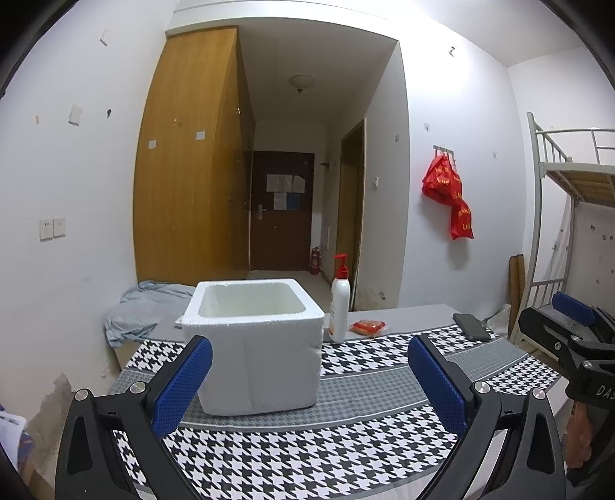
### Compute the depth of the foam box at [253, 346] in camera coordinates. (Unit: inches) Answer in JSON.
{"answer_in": 10.6}

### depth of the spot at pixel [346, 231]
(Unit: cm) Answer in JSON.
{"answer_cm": 299.1}

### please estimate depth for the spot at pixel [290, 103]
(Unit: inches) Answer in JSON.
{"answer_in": 107.3}

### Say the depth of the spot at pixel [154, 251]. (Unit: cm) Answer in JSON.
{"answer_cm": 134.0}

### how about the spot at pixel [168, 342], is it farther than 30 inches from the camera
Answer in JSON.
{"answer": false}

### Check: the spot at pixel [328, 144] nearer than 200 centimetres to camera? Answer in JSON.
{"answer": false}

